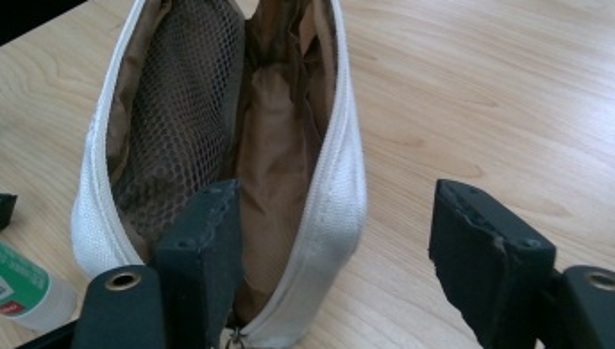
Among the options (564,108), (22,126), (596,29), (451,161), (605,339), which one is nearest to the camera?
(605,339)

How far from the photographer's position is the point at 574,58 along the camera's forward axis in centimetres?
30.1

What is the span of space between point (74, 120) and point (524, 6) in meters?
0.391

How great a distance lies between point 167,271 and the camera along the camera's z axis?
7.0 cm

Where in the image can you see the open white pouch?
(222,120)

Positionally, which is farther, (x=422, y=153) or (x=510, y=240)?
(x=422, y=153)

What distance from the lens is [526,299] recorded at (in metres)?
0.071

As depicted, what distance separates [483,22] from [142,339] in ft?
1.202

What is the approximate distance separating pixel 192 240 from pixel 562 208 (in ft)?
0.736

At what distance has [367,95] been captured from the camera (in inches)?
11.42

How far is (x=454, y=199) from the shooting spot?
3.58 inches

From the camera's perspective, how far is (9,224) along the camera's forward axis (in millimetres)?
241

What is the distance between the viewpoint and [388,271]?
0.206 meters

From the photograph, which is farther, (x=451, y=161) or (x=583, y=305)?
(x=451, y=161)

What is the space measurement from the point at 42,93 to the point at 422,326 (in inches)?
13.25

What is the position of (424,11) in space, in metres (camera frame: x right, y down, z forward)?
(0.106, -0.147, 0.353)

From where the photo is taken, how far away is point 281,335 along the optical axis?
161mm

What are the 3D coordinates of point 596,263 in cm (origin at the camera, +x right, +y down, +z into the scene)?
(15.0, 4.7, 20.0)
